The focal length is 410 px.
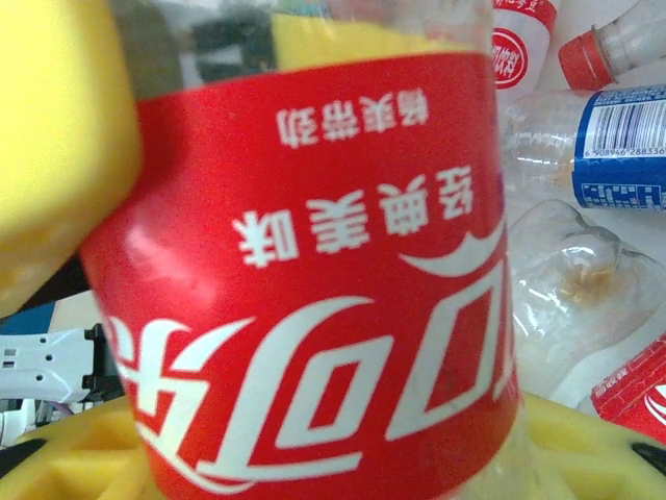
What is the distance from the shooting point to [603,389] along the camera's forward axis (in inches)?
6.93

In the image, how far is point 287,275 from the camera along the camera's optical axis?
0.158 feet

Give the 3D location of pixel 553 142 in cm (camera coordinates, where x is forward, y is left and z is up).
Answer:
(19.7, -10.8, 5.2)

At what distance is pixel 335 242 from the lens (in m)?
0.05

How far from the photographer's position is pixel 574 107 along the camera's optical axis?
191 mm

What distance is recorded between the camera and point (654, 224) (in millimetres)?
208

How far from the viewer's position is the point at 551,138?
19.8cm

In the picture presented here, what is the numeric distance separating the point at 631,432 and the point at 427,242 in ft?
0.16

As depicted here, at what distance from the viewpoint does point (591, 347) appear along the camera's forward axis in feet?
0.72

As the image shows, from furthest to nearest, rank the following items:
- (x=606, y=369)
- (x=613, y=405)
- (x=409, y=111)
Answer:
(x=606, y=369) → (x=613, y=405) → (x=409, y=111)

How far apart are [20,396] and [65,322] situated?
14.12 inches

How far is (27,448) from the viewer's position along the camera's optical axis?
0.201 ft

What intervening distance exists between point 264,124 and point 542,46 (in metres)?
0.26

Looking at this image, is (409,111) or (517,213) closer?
(409,111)

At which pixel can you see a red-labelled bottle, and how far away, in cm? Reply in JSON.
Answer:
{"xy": [343, 208], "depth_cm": 4.9}

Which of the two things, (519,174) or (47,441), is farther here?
(519,174)

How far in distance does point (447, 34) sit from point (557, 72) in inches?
9.91

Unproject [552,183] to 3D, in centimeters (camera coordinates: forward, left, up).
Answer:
(20.4, -11.1, 3.3)
